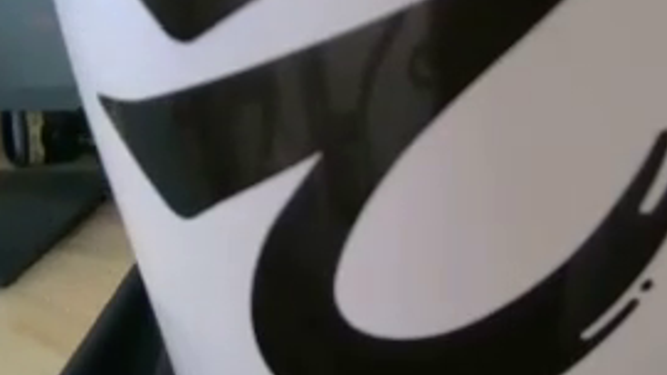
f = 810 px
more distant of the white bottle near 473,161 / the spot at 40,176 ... the spot at 40,176
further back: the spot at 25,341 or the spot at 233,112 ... the spot at 25,341
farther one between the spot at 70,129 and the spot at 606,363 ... the spot at 70,129
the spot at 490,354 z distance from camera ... 6.0 cm
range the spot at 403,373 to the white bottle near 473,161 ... 1.9 cm
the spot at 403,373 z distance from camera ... 6.2 cm
